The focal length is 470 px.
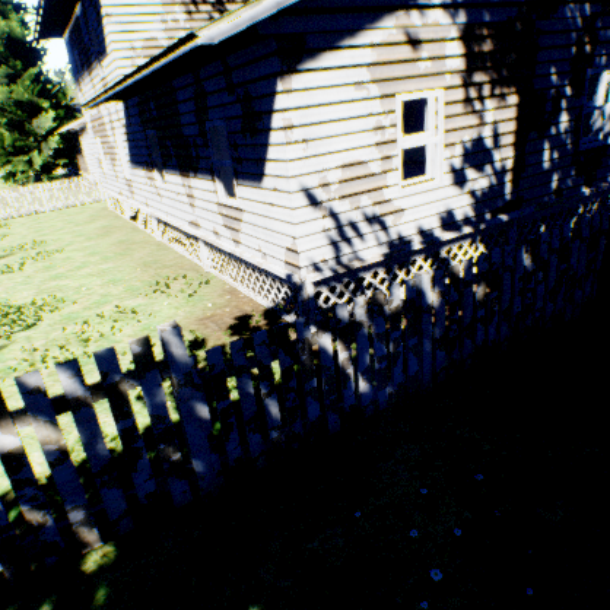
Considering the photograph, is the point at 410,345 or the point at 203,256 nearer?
the point at 410,345

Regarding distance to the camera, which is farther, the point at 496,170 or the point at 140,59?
the point at 140,59

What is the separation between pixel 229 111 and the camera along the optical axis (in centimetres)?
796

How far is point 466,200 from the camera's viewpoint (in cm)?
892

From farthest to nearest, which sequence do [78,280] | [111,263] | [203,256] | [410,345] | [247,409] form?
1. [111,263]
2. [78,280]
3. [203,256]
4. [410,345]
5. [247,409]

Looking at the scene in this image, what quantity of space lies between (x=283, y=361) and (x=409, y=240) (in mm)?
4558

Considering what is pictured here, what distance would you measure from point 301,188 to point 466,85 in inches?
144

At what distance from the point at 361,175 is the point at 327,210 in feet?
2.68

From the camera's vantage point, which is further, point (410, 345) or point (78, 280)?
point (78, 280)

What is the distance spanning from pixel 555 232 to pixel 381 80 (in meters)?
3.41

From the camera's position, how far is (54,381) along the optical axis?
7.48m

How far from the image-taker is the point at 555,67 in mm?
9171

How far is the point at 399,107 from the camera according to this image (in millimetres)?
7525

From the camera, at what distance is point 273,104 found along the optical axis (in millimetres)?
6643

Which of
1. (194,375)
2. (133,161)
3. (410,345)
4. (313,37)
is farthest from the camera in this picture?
(133,161)

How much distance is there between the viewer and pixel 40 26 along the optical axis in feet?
58.5

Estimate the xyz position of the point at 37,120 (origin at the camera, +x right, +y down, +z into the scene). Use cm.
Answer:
(-2153, -1481, 3638)

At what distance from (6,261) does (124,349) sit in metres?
10.7

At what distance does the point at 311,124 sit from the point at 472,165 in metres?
3.56

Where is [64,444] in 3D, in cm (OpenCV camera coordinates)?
(-201, 117, 384)

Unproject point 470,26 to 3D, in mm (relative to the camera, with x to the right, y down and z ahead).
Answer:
(2740, -4620, 7837)

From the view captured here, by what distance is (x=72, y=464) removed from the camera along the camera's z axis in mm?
3917

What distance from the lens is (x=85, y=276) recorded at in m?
13.0
